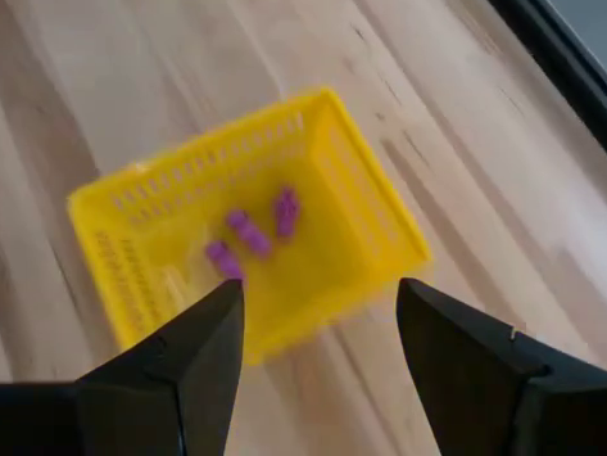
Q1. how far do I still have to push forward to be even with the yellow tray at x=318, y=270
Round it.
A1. Around 14 cm

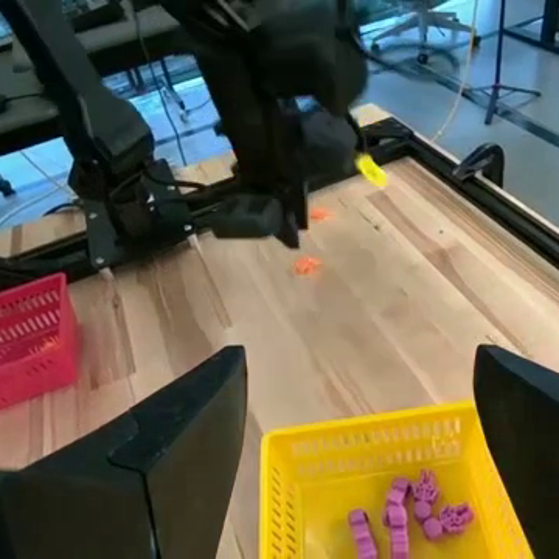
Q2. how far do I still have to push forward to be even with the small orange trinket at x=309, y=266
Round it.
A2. Around 43 cm

